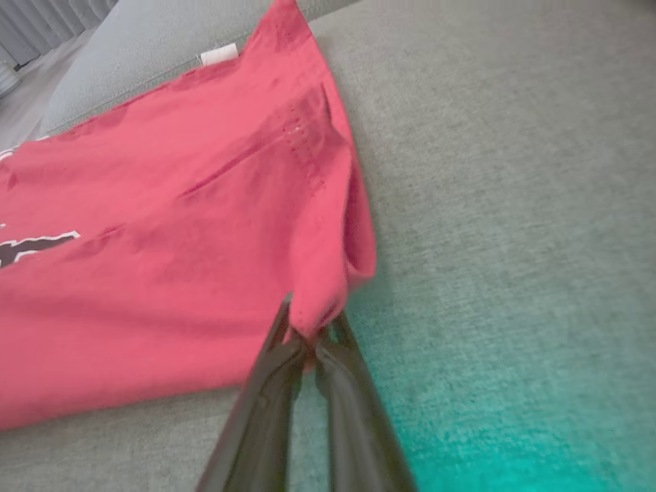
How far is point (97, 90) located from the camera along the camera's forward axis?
0.470 metres

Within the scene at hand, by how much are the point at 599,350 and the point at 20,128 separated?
8.572ft

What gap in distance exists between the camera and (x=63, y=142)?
0.775 ft

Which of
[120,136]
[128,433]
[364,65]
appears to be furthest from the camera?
[120,136]

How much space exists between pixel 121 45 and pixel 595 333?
2.147 feet

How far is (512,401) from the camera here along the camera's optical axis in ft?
0.263

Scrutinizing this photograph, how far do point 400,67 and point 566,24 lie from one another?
7.4cm

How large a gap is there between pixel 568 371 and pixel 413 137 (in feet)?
0.316

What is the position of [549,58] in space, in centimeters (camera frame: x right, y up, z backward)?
(9.2, 7.8, -14.8)

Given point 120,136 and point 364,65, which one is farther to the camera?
point 120,136

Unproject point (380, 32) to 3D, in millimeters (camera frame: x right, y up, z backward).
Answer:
(31, 125, -208)

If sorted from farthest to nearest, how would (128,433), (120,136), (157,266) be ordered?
(120,136), (157,266), (128,433)

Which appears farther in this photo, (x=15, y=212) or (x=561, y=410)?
(x=15, y=212)

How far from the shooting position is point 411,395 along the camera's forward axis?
0.086m

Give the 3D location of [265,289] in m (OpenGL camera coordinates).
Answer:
(-0.020, -0.014, -0.107)

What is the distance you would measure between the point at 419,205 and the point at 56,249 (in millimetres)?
156

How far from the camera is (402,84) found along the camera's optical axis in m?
0.164

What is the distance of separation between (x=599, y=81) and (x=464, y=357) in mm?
120

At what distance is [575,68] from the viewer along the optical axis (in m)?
0.141

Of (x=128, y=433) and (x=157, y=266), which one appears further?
(x=157, y=266)

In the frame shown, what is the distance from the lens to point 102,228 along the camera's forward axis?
14.9cm

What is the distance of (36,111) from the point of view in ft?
6.272

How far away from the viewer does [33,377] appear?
105mm
